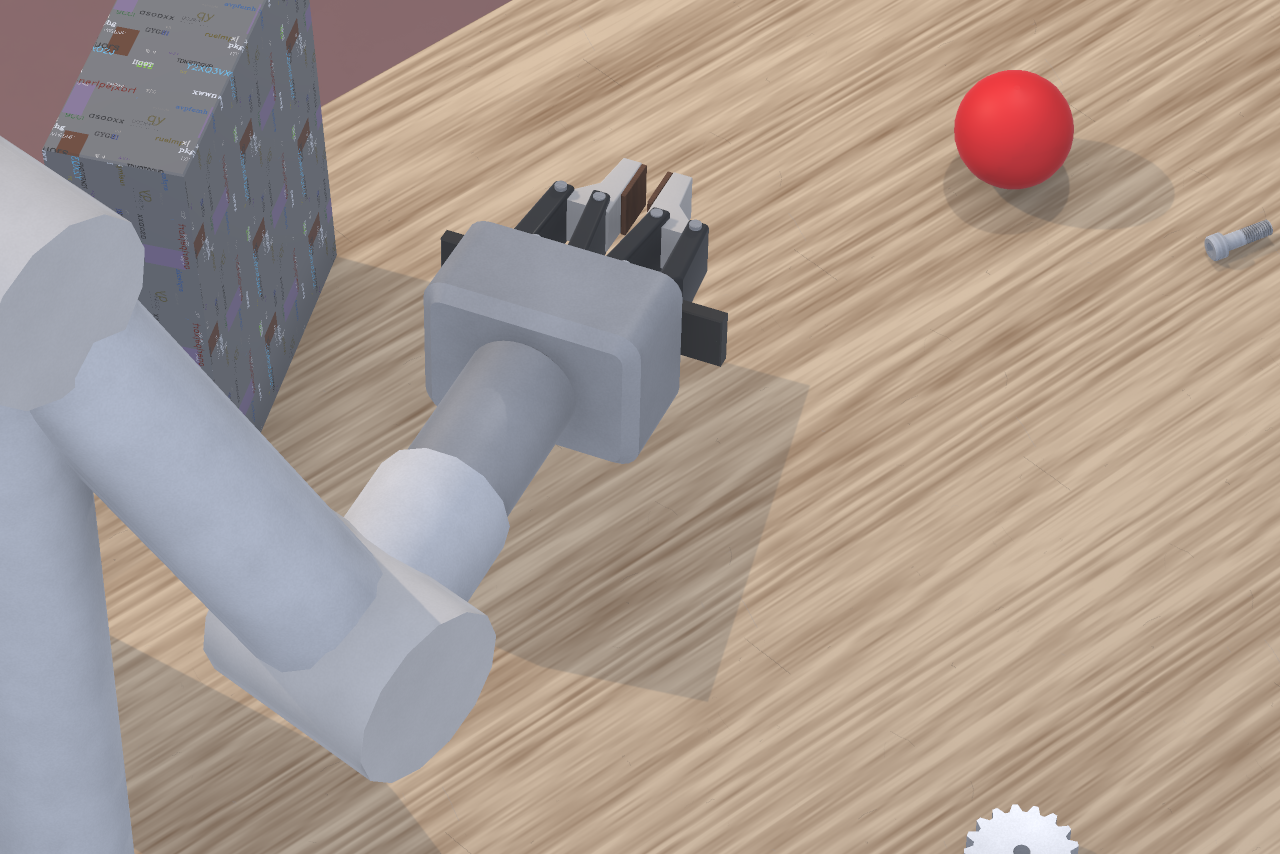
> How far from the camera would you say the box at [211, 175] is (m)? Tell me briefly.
About 1.76m from the camera.
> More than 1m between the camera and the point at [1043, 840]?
Yep.
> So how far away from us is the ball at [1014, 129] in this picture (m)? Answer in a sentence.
The depth is 1.96m.
